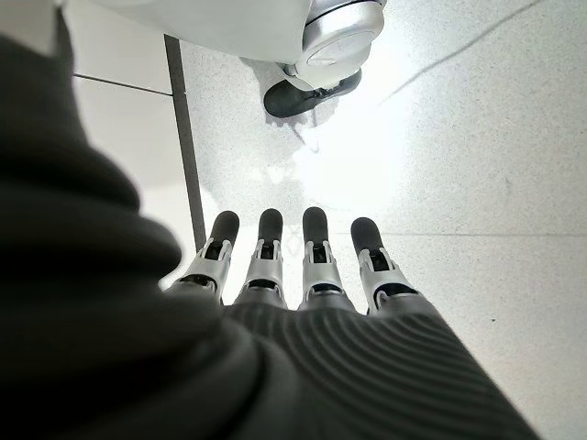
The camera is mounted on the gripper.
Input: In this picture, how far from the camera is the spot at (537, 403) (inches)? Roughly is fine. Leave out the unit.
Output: 26
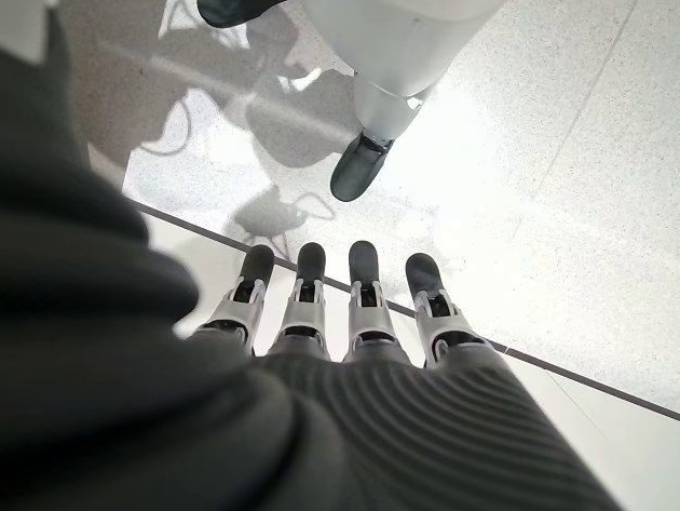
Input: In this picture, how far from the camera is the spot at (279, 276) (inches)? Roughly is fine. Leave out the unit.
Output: 19
